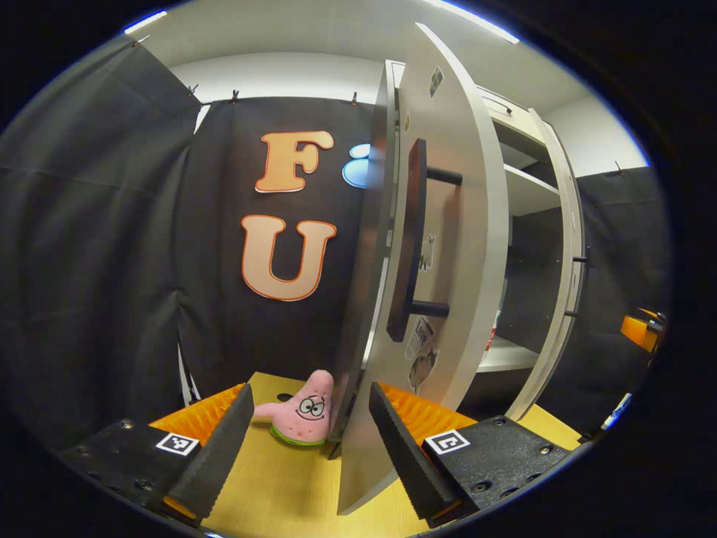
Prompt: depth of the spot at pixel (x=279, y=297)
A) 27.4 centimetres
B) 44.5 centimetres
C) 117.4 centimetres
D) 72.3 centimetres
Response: D) 72.3 centimetres

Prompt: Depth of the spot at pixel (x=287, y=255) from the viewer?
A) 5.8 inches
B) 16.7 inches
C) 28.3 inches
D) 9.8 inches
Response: C) 28.3 inches

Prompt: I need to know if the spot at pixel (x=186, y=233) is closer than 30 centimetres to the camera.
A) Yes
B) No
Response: B) No

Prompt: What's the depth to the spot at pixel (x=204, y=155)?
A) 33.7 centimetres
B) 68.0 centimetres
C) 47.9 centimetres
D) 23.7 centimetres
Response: B) 68.0 centimetres

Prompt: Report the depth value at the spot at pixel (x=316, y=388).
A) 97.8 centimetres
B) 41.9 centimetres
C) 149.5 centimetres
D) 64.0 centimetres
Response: B) 41.9 centimetres

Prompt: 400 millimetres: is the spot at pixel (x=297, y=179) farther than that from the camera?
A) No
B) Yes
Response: B) Yes

